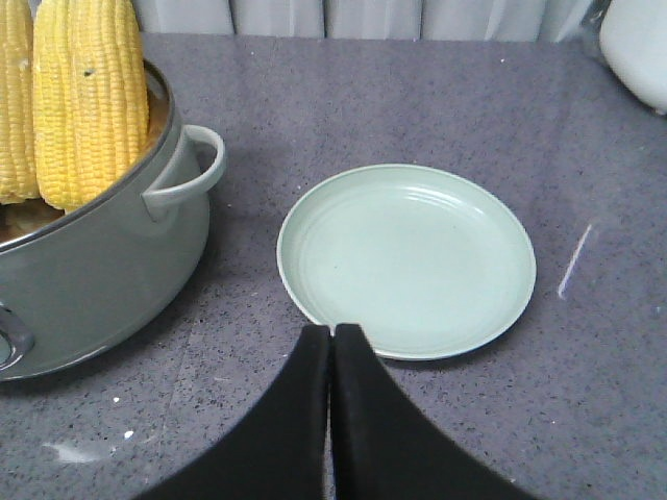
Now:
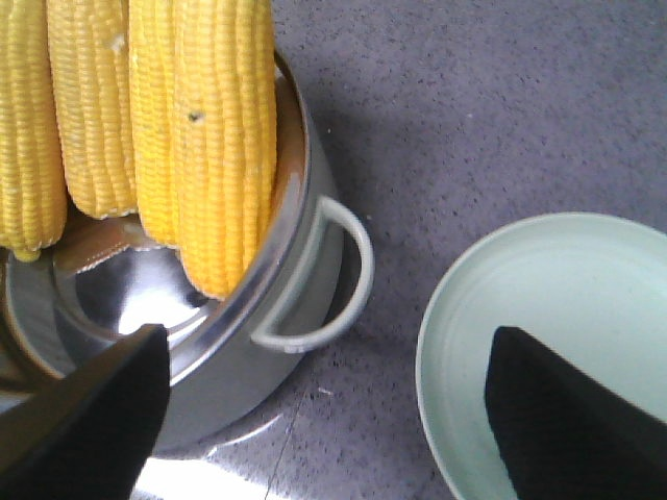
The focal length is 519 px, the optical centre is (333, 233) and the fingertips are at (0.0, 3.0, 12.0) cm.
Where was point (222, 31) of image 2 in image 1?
[106, 20]
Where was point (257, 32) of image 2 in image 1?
[129, 26]
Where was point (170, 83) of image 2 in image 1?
[66, 72]
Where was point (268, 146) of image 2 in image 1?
[142, 96]
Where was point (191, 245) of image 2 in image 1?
[87, 170]
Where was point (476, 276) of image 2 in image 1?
[314, 214]
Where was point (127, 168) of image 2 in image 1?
[28, 154]
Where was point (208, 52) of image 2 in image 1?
[97, 32]
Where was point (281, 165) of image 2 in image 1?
[154, 115]
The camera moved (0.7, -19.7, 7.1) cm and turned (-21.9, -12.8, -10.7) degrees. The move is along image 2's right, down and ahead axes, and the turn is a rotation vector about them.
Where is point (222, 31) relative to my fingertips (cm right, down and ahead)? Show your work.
Match in image 1: (106, 20)
Lens distortion: small
Without the rotation = (106, 20) rotated by (21.9, 12.8, 10.7) degrees = (262, -283)
Disparity in y = -283 − 31 = -314 px
Pixels from centre = -283 − 233 = -516 px
Depth = (focal length × move down − pixels from centre × move ahead) ÷ disparity = (519 × (-19.7) − (-516) × 7.1) ÷ (-314) = (-10224.3 − (-3663.6)) ÷ (-314) = -6560.7 ÷ (-314) = 20.9 cm
Right of the camera = (x − centre x) × depth ÷ focal length = (222 − 333) × 20.9 ÷ 519 = -4.5 cm
Down from the camera = (y − centre y) × depth ÷ focal length = (31 − 233) × 20.9 ÷ 519 = -8.1 cm
From the fingertips = (right, down, depth) − fingertips = (-4.5, -8.1, 20.9) − (0.0, 3.0, 12.0) = (-4.5, -11.1, 8.9) cm
Would the fingertips close on that exact spot? no
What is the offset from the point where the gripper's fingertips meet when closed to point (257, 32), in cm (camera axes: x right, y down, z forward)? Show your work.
Match in image 1: (129, 26)
Lens distortion: small
Without the rotation = (129, 26) rotated by (21.9, 12.8, 10.7) degrees = (288, -272)
Disparity in y = -272 − 32 = -304 px
Pixels from centre = -272 − 233 = -505 px
Depth = (focal length × move down − pixels from centre × move ahead) ÷ disparity = (519 × (-19.7) − (-505) × 7.1) ÷ (-304) = (-10224.3 − (-3585.5)) ÷ (-304) = -6638.8 ÷ (-304) = 21.8 cm
Right of the camera = (x − centre x) × depth ÷ focal length = (257 − 333) × 21.8 ÷ 519 = -3.2 cm
Down from the camera = (y − centre y) × depth ÷ focal length = (32 − 233) × 21.8 ÷ 519 = -8.4 cm
From the fingertips = (right, down, depth) − fingertips = (-3.2, -8.4, 21.8) − (0.0, 3.0, 12.0) = (-3.2, -11.4, 9.8) cm
Would the fingertips close on that exact spot? no
